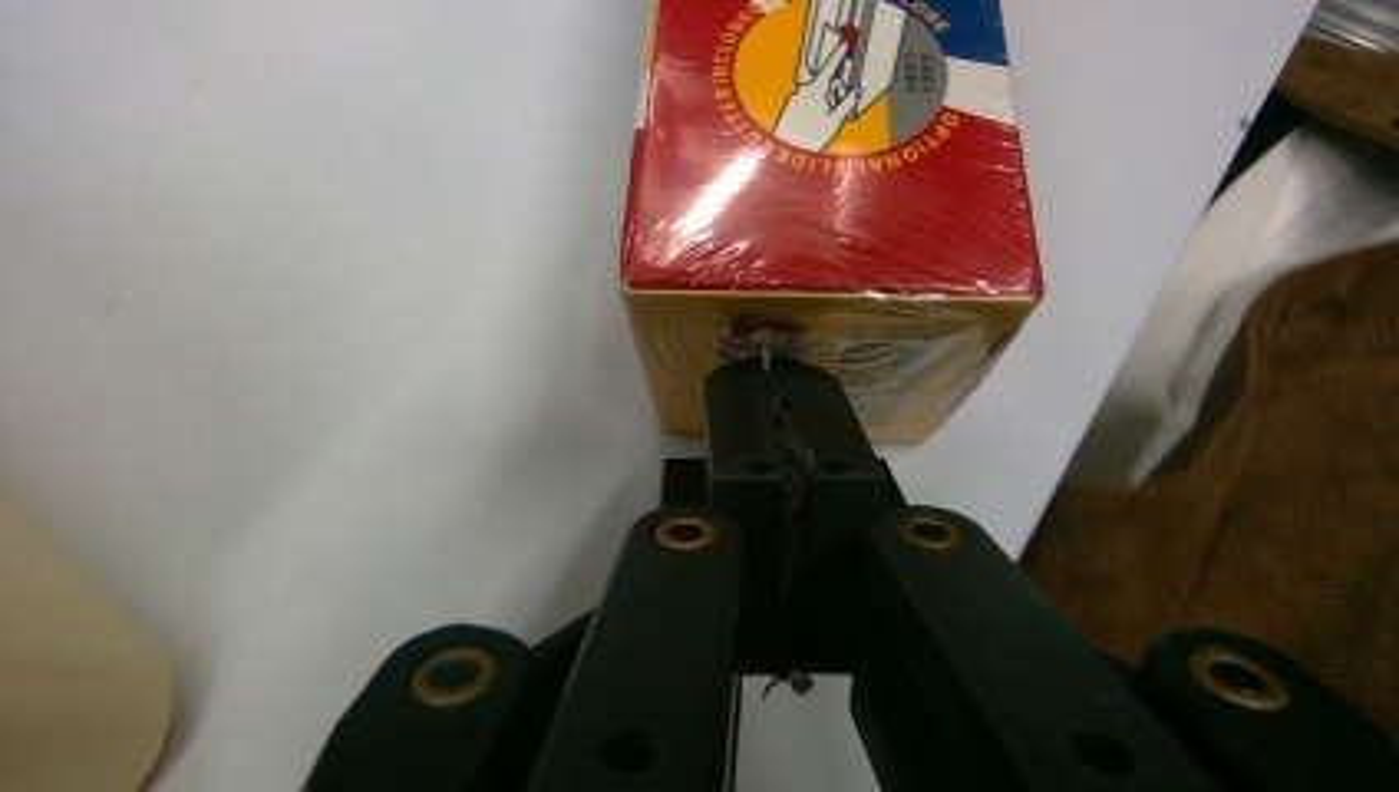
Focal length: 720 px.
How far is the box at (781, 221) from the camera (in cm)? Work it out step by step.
Physical span ≈ 5.4 cm
Endpoints: (625, 221), (1031, 221)
Apparent span = 1031 - 625 = 406 px
Depth = focal length · physical span / apparent span = 720 · 5.4 / 406 = 9.6 cm
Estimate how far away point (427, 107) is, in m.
0.171
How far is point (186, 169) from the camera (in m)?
0.167
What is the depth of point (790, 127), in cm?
10.3
